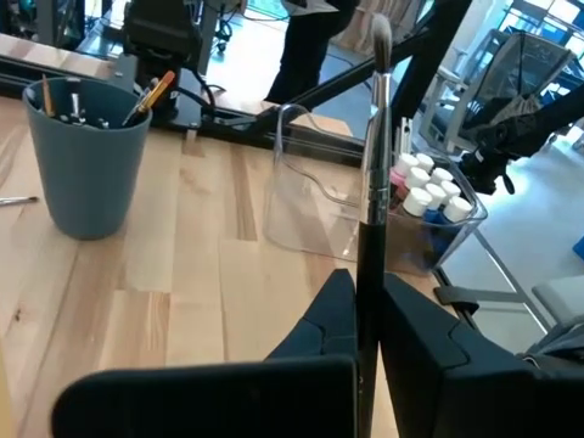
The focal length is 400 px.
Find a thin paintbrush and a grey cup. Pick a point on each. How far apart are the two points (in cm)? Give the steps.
Thin paintbrush: pixel (375, 196), depth ≈ 9.2 cm
Grey cup: pixel (88, 157), depth ≈ 29.4 cm
Difference in the image plane ≈ 20.3 cm
Depth difference = 29.4 - 9.2 = 20.2 cm
Total distance = sqrt(difference in the image plane^2 + depth difference^2) = sqrt(20.3^2 + 20.2^2) = 28.6 cm
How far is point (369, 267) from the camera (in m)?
0.094
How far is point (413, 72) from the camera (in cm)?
59.0
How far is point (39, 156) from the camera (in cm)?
30.2
